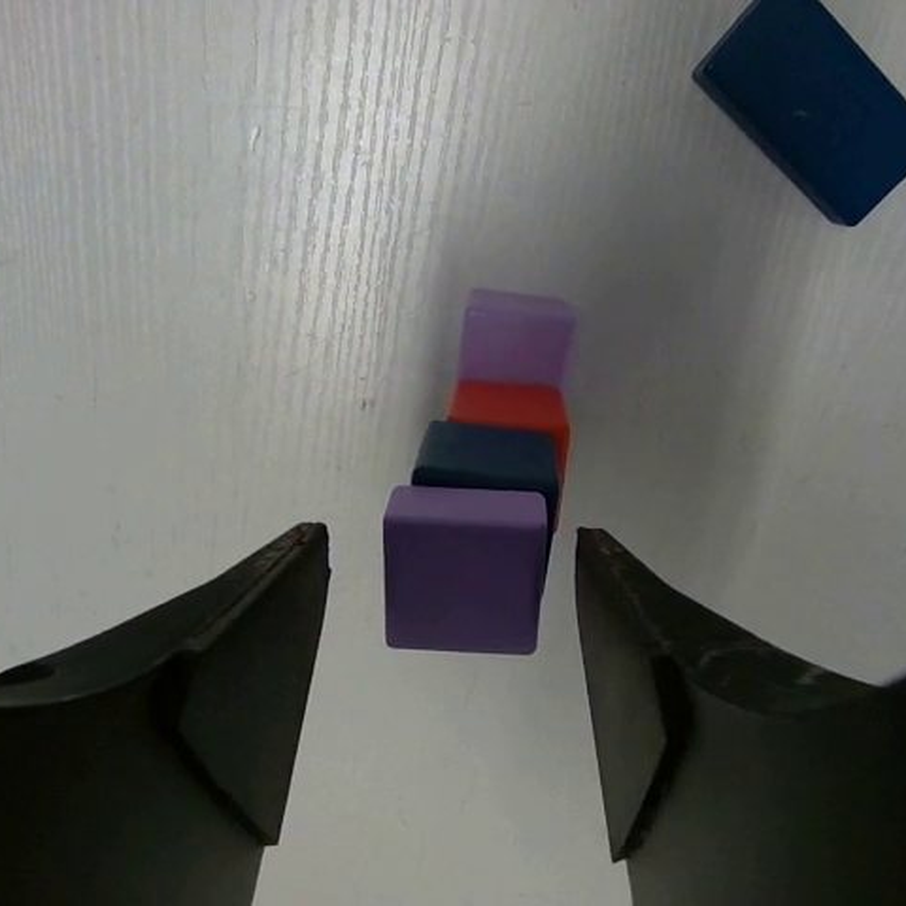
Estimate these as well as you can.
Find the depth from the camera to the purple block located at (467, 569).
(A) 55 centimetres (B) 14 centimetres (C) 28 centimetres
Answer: B
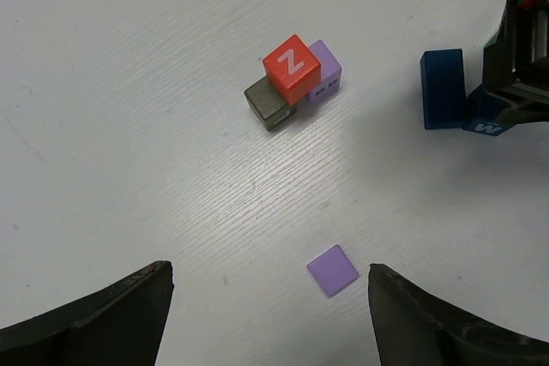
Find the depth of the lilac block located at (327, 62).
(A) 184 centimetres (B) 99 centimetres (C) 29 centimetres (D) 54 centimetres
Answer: C
